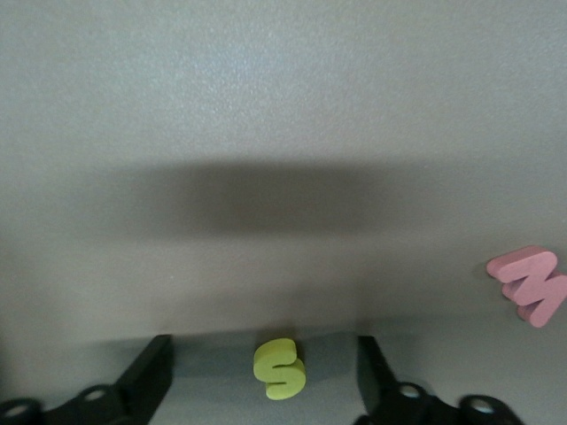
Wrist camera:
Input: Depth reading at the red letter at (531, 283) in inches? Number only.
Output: 5.5
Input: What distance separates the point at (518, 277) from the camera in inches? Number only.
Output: 5.5
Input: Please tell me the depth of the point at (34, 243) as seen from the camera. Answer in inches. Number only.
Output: 5.2
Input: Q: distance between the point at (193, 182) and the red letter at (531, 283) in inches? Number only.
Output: 5.6
